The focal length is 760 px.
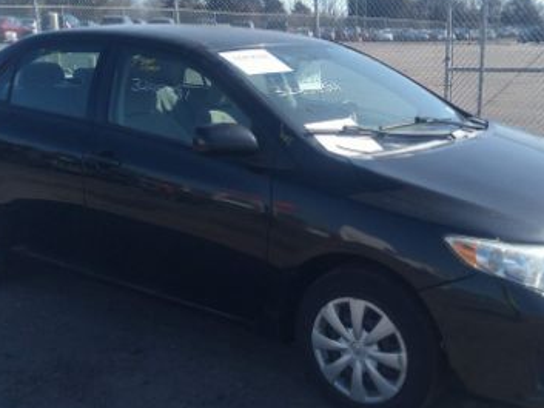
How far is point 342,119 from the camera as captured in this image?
395 centimetres

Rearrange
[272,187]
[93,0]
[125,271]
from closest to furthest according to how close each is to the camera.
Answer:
[272,187]
[125,271]
[93,0]

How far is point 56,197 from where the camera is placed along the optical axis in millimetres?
4570

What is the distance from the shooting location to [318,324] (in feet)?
11.4

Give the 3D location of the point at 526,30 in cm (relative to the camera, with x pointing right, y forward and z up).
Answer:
(345, 1013, 236)

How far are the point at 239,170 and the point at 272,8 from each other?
44.0 ft

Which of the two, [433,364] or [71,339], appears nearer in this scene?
[433,364]

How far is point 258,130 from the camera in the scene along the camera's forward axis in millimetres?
3665

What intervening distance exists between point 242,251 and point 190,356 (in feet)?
2.70

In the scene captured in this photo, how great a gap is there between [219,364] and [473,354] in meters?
1.53

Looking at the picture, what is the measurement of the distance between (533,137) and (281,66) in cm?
155

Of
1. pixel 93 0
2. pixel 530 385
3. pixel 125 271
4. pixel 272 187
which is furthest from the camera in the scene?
pixel 93 0

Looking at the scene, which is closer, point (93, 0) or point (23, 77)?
point (23, 77)

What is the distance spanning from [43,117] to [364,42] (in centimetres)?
983

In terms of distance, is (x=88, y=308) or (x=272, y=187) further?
(x=88, y=308)

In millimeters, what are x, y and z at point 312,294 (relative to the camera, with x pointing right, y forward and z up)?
(185, 3498, -417)

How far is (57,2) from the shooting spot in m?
22.9

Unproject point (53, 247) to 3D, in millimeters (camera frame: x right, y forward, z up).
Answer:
(-1314, 4717, -260)

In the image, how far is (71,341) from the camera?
438 centimetres

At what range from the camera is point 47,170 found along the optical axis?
15.0 feet

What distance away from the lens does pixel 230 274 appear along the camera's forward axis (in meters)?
3.78

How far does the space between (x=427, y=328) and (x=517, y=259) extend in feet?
1.56

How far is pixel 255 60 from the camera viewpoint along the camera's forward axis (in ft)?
13.4
